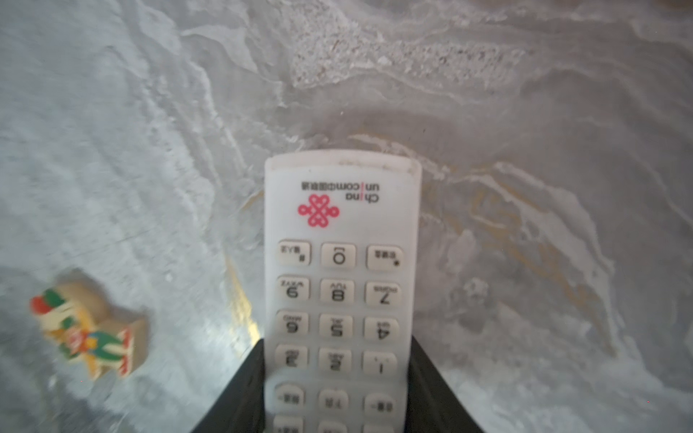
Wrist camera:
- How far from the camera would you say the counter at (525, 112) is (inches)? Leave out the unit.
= 3.6
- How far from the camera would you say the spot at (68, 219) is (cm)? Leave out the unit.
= 11.9
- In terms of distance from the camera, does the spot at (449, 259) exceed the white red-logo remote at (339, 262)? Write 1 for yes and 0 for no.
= 1
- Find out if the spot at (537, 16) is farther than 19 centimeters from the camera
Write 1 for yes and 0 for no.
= 0
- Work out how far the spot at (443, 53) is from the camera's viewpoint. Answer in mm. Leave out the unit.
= 94
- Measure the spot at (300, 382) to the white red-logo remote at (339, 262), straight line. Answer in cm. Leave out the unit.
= 3.9
